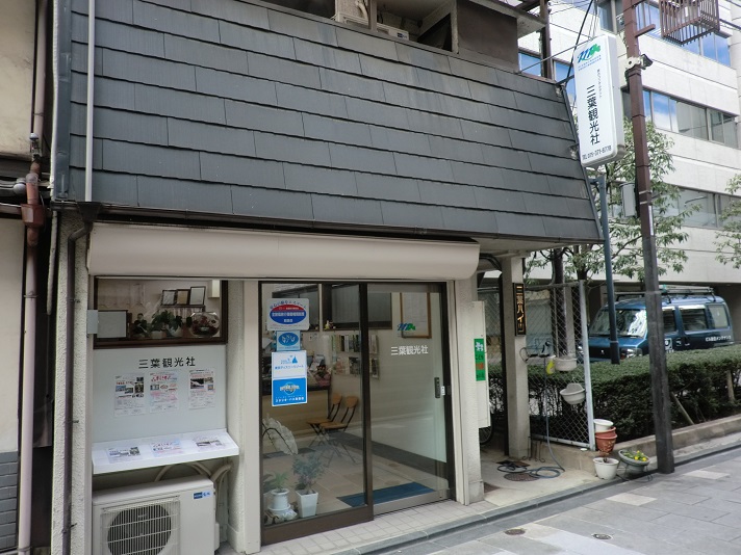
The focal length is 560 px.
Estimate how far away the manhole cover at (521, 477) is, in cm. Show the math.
Edge pixels: (504, 477), (537, 477)
Real size ≈ 34.6 cm
Size in pixels = 537 − 504 = 33 px
Distance = focal length × real size ÷ size in pixels = 560 × 34.6 ÷ 33 = 587.2 cm
